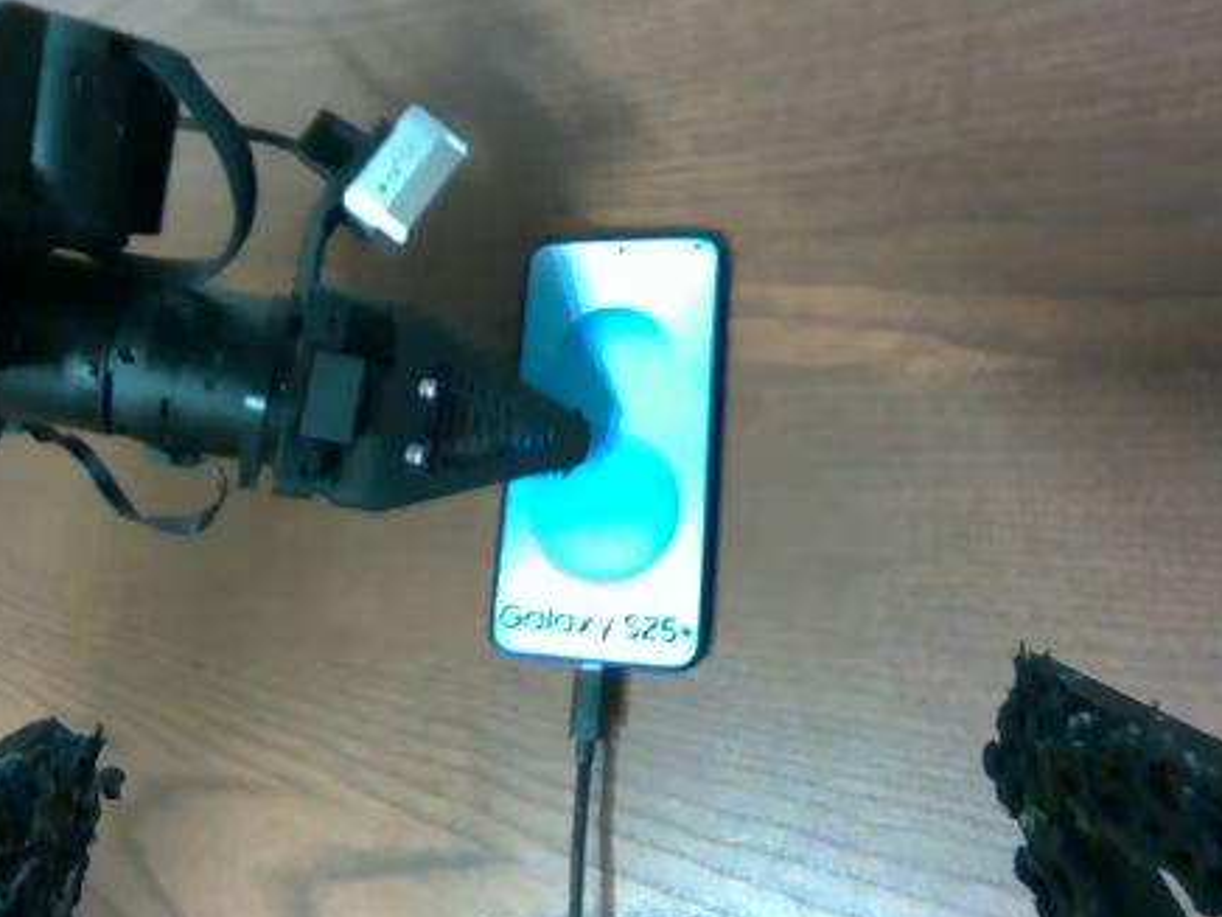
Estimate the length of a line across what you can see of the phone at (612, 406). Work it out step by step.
Real size ≈ 16.1 cm
Opposite edges: (598, 659), (622, 237)
Size in the image = √((622 − 598)² + (659 − 237)²) = 423 px
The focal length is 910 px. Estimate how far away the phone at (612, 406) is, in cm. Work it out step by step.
Depth = focal length × real size ÷ size in the image = 910 × 16.1 ÷ 423 = 34.6 cm
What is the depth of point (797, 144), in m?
0.34
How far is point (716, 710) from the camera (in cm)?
30.3
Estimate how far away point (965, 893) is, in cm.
25.5
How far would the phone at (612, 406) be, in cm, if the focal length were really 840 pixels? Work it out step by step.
Depth = focal length × real size ÷ size in the image = 840 × 16.1 ÷ 423 = 32.0 cm
